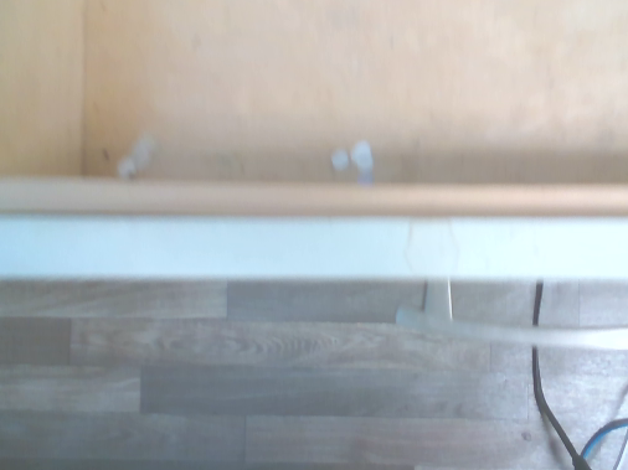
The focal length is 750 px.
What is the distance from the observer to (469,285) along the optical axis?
105.2 cm

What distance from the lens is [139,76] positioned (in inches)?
14.01

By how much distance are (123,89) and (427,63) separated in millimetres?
142

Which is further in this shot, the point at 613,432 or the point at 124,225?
the point at 613,432

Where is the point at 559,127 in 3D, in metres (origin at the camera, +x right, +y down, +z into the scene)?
(0.114, -0.050, 0.347)

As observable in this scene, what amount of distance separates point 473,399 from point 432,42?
78.3cm

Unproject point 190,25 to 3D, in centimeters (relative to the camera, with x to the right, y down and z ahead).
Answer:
(-5.8, -9.8, 35.6)

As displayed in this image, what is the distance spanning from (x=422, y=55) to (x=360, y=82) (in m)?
0.032

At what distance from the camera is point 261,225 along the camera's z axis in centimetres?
24.6

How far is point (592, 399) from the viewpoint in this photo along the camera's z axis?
1038mm

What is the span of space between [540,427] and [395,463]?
0.682 feet

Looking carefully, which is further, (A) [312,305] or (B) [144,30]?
(A) [312,305]

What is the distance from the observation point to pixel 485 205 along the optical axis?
0.842 ft

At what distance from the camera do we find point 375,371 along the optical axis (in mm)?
1056

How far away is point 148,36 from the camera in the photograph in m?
0.357

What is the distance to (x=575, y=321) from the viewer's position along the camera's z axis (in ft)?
3.409

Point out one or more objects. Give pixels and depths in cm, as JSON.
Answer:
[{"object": "handle", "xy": [567, 334], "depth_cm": 29.7}]

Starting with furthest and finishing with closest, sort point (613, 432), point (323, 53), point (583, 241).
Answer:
point (613, 432) → point (323, 53) → point (583, 241)
